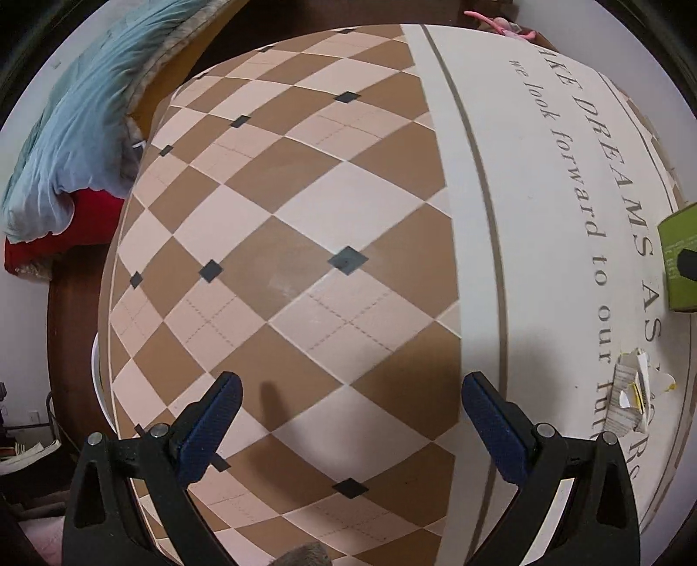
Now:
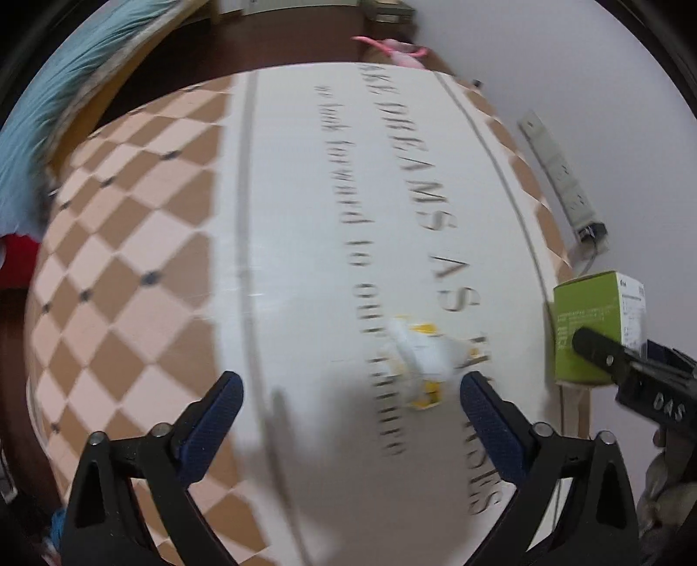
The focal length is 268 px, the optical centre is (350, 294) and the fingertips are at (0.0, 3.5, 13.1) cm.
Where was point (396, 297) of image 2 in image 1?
[620, 323]
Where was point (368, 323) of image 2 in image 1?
[604, 348]
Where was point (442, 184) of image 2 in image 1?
[640, 206]
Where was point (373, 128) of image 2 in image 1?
[582, 126]
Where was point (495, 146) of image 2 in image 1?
[663, 172]
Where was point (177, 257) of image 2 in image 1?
[397, 239]
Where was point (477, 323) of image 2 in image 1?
[659, 353]
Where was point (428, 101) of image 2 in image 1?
[608, 105]
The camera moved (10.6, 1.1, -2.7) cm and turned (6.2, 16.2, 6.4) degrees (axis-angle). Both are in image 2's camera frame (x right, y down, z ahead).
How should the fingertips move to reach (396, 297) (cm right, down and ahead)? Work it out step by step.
Match in image 1: (620, 323)
Lens distortion: too large to triangulate
Estimated depth ≈ 16.5 cm
Right of the camera = (x - centre x) × depth / focal length = (396 - 350) × 16.5 / 268 = 2.8 cm
Down from the camera = (y - centre y) × depth / focal length = (297 - 294) × 16.5 / 268 = 0.2 cm
From the fingertips = (right, down, depth) - fingertips = (2.8, 0.2, 16.5) - (0.0, 3.5, 13.1) = (2.8, -3.3, 3.4) cm
Between the fingers? no
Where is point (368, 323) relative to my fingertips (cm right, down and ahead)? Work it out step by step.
Match in image 1: (604, 348)
Lens distortion: too large to triangulate
Estimated depth ≈ 16.0 cm
Right of the camera = (x - centre x) × depth / focal length = (368 - 350) × 16.0 / 268 = 1.1 cm
Down from the camera = (y - centre y) × depth / focal length = (323 - 294) × 16.0 / 268 = 1.7 cm
From the fingertips = (right, down, depth) - fingertips = (1.1, 1.7, 16.0) - (0.0, 3.5, 13.1) = (1.1, -1.8, 2.9) cm
Between the fingers? no
